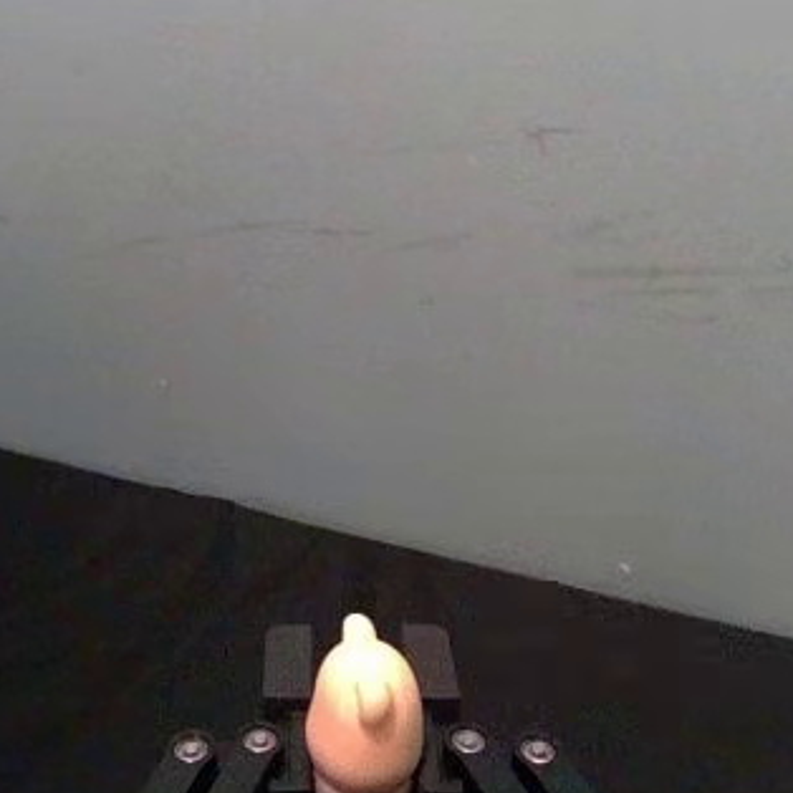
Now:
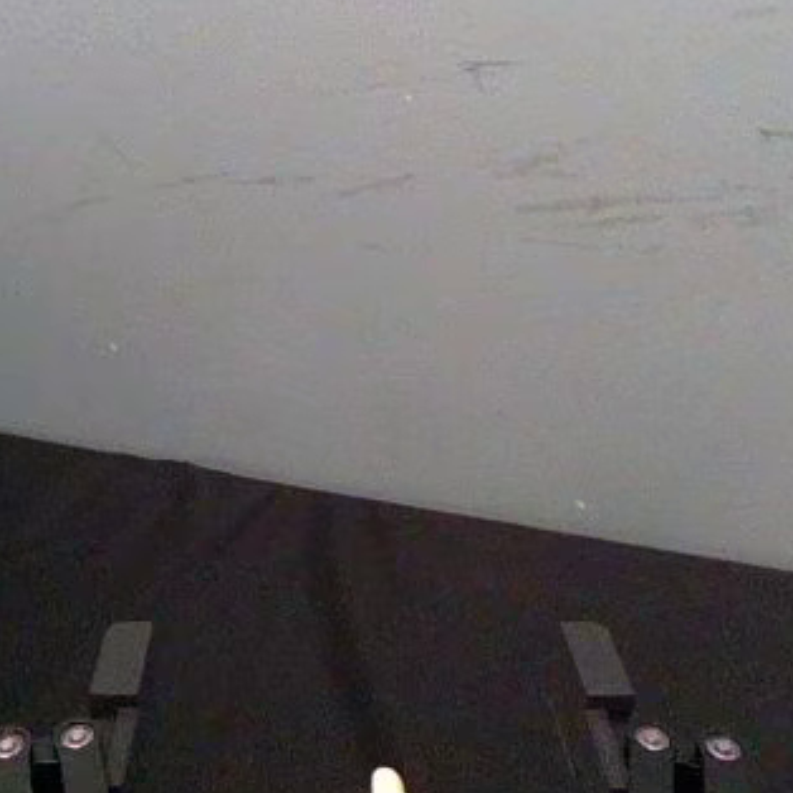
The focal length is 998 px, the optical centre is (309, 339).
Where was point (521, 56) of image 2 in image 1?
[586, 125]
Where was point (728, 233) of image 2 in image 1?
[788, 309]
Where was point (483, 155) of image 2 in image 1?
[543, 218]
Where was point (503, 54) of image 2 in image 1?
[568, 122]
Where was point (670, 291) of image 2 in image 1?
[726, 363]
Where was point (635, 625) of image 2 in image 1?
[678, 695]
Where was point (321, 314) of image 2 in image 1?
[373, 364]
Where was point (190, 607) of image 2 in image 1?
[231, 650]
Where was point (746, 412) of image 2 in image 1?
out of view
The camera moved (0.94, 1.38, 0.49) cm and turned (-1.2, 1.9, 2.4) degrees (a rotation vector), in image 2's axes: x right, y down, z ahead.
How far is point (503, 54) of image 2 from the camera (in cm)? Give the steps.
Match in image 1: (568, 122)
Lens distortion: small
With the camera's turn undone = (568, 122) rotated by (1.2, -1.9, -2.4) degrees = (524, 92)
Parallax in y = 92 − 54 = 38 px
Pixels from centre = 92 − 339 = -247 px
Depth = (focal length × move down − pixels from centre × move ahead) ÷ parallax = (998 × 1.38 − (-247) × 0.49) ÷ 38 = (1377.24 − (-121.03)) ÷ 38 = 1498.27 ÷ 38 = 39.4 cm
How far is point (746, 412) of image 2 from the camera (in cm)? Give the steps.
Match in image 1: out of view, so can't triangulate
Depth ≈ 40.0 cm
